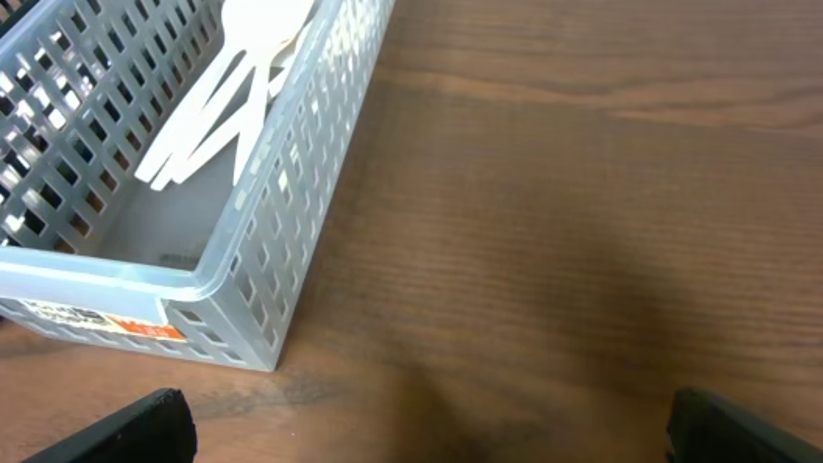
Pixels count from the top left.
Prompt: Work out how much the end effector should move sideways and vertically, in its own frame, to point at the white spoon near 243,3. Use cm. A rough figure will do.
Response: Move 11 centimetres to the left and 8 centimetres up.

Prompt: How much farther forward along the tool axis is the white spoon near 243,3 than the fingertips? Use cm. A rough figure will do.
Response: 27 centimetres.

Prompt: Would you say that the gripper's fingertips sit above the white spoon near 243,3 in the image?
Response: No.

